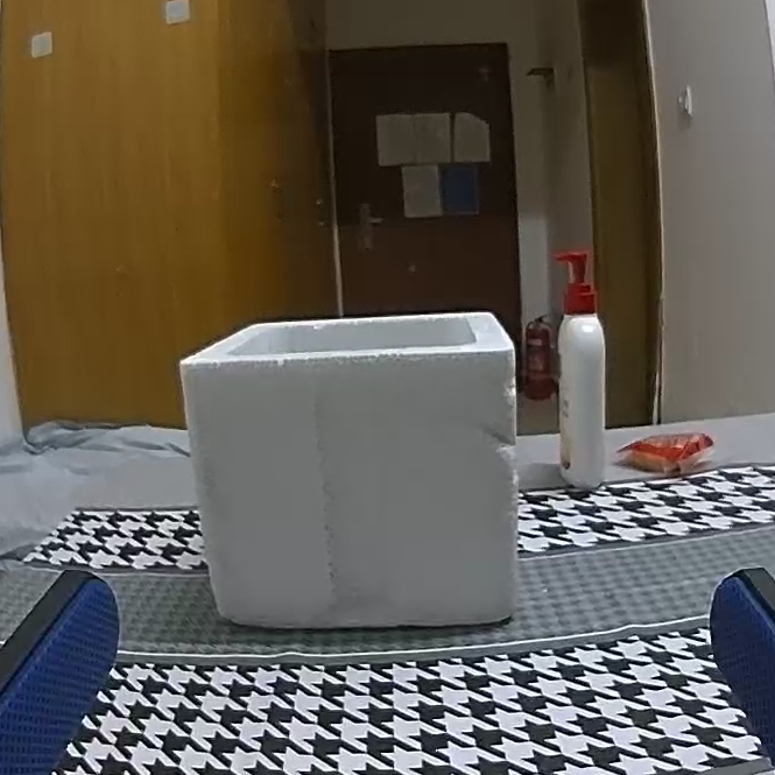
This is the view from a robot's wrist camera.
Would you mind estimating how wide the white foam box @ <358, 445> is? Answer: Approximately 17.6 centimeters.
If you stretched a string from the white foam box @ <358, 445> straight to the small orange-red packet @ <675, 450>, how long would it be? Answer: Approximately 36.2 centimeters.
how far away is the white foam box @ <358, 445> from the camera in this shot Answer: Approximately 37.8 centimeters.
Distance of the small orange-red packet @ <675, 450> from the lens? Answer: Approximately 62.0 centimeters.
